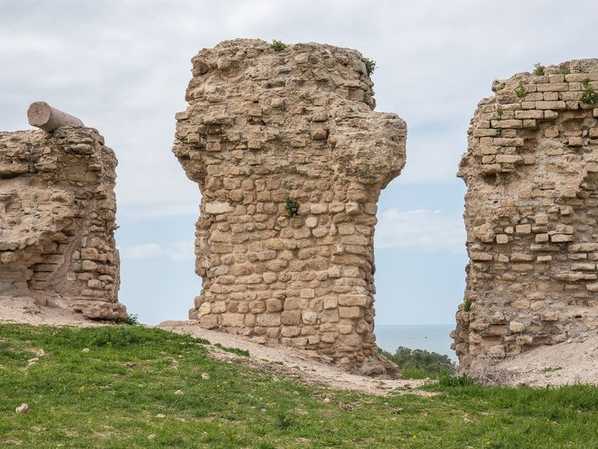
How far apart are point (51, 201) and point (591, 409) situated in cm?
896

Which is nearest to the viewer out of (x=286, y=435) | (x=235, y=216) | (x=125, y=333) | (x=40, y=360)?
(x=286, y=435)

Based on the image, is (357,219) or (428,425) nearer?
(428,425)

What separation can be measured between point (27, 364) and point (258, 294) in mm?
4114

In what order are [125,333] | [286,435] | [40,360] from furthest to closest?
[125,333] → [40,360] → [286,435]

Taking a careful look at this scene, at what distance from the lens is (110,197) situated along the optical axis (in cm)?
1353

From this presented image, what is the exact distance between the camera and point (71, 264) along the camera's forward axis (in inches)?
512

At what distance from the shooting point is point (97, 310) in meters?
12.8

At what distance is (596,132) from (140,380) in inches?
302

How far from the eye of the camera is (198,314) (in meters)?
12.3

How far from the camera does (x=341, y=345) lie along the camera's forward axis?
448 inches

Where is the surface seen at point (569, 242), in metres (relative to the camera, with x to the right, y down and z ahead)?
(4.00, 0.26, 11.40)

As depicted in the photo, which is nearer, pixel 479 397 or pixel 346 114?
pixel 479 397

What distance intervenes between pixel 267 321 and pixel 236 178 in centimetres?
230

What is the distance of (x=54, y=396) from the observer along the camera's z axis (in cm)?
739

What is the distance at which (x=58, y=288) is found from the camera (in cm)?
1292

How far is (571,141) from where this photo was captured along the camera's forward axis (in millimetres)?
11669

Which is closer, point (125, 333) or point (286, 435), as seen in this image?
point (286, 435)

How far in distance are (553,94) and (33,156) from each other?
335 inches

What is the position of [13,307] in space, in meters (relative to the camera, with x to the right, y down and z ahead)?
(-4.44, 1.30, 11.99)

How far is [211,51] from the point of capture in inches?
500

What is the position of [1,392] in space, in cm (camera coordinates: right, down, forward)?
(-283, 159, 731)

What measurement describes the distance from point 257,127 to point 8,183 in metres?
4.53
